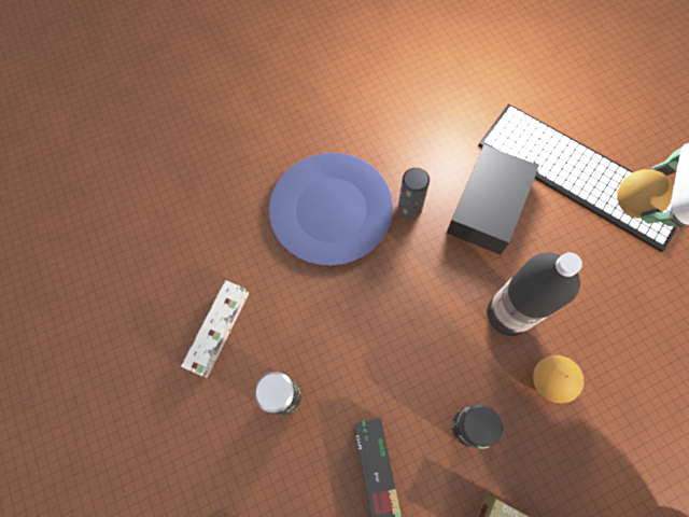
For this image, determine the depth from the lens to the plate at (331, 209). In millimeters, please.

1069

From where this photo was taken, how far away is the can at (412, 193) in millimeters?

942

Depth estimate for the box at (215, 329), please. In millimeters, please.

956

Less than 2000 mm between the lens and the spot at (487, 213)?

Yes

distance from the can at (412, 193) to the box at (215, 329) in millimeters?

458

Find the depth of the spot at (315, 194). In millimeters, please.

1083

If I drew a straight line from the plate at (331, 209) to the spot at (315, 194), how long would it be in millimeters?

50

